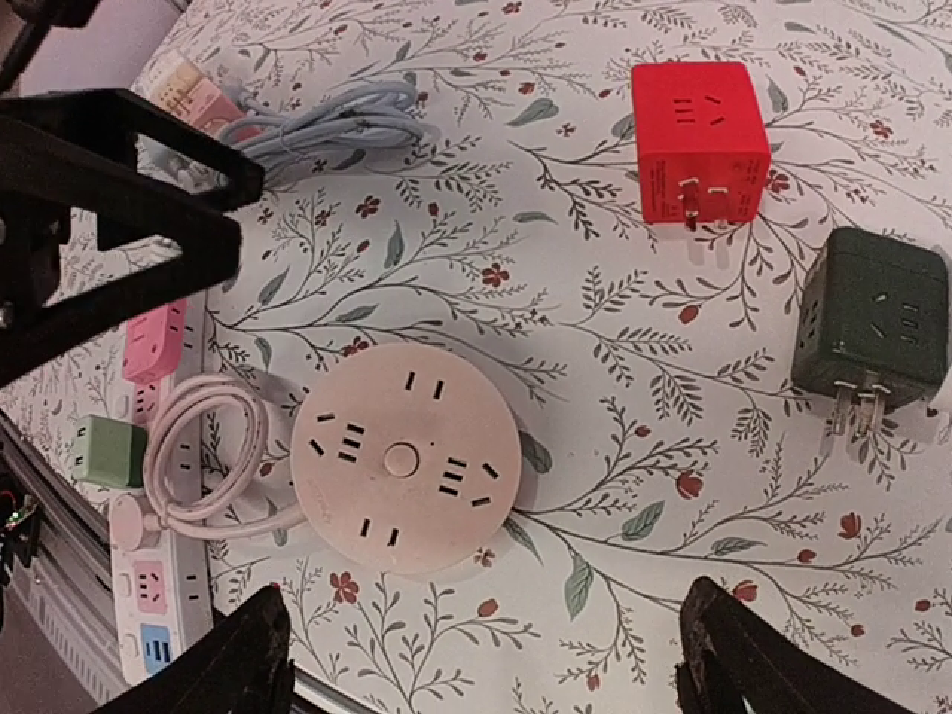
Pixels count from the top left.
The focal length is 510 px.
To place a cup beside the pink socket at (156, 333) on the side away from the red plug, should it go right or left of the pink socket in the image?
Left.

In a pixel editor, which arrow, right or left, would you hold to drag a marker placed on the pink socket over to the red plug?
Right.

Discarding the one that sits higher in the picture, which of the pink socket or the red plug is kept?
The pink socket.

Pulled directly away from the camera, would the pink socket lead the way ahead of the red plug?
Yes.

